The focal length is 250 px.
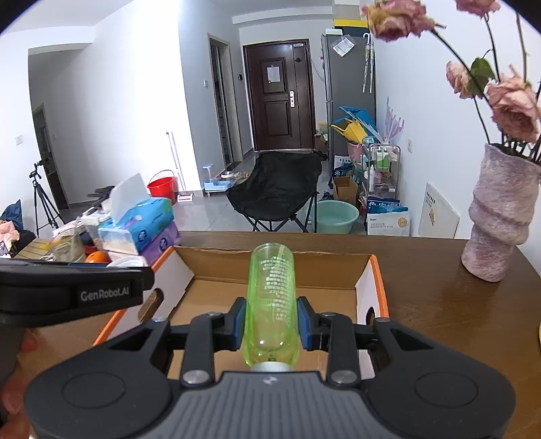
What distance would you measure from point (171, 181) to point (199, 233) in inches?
95.61

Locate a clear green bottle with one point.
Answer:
(272,297)

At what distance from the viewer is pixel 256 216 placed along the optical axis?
1496 millimetres

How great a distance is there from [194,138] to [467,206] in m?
2.629

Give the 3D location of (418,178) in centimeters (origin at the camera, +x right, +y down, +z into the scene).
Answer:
(92.0, -41.0, 134.9)

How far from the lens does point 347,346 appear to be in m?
0.072

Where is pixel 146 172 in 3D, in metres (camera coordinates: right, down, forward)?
(-1.551, -0.890, 2.773)

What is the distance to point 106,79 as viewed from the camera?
83.07 inches

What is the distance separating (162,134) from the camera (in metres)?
2.468

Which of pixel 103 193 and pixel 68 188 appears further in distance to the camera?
pixel 68 188

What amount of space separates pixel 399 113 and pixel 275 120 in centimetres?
305.8

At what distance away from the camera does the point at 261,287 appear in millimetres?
134

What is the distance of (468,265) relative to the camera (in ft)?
1.234

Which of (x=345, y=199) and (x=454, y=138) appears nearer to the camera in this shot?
(x=454, y=138)

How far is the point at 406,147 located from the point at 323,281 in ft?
5.293

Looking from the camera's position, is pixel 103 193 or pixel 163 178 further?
pixel 163 178

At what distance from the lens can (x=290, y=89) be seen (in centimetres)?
382.9

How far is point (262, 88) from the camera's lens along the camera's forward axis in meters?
3.905
